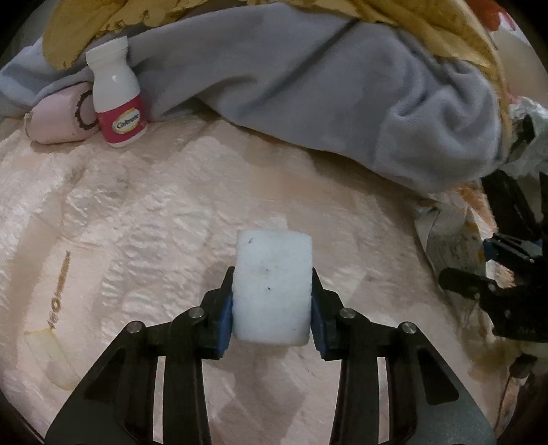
If the robot must leave behind whichever item appears nearer the top of the photo, which of the white foam block near x=273, y=274 or the white pill bottle near x=116, y=99 does it take?
The white foam block

On a mirror-reversed display of this view, which side of the white pill bottle near x=116, y=99 would the white foam block near x=273, y=274 show up on, right or left?
Left

If the white pill bottle near x=116, y=99 were slid sideways to the nearer side edge of the photo, which edge would it reach, left or right?
Left

